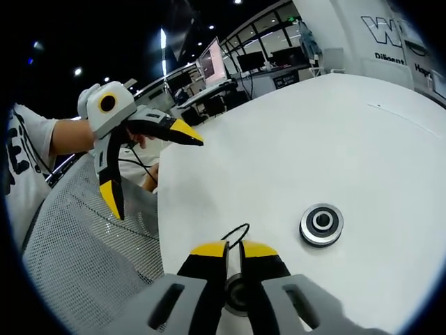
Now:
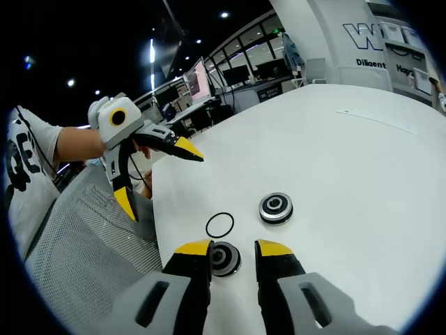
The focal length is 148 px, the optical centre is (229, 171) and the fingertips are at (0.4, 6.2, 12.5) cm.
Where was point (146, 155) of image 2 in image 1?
[141, 144]
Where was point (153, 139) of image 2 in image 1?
[148, 124]
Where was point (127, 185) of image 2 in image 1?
[113, 178]
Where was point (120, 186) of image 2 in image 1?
[106, 180]
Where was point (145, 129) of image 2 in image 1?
[138, 114]
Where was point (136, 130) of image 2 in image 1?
[128, 116]
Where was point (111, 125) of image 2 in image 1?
[100, 113]
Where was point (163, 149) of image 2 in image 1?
[159, 136]
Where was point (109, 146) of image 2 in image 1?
[98, 135]
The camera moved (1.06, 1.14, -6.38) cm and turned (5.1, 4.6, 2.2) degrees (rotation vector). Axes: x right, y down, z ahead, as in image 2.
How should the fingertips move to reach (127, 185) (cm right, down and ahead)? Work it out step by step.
Match in image 1: (113, 178)
Lens distortion: too large to triangulate
Estimated depth ≈ 16.1 cm
Right of the camera ≈ -13.5 cm
Down from the camera ≈ 1.9 cm
From the fingertips = (right, down, depth) - fingertips = (-13.5, 1.9, 16.1) - (0.4, 6.2, 12.5) = (-13.9, -4.3, 3.6) cm
Between the fingers? no
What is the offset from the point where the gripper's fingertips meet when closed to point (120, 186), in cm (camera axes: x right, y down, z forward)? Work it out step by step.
Match in image 1: (106, 180)
Lens distortion: too large to triangulate
Estimated depth ≈ 15.7 cm
Right of the camera ≈ -14.4 cm
Down from the camera ≈ 2.0 cm
From the fingertips = (right, down, depth) - fingertips = (-14.4, 2.0, 15.7) - (0.4, 6.2, 12.5) = (-14.8, -4.2, 3.2) cm
Between the fingers? no
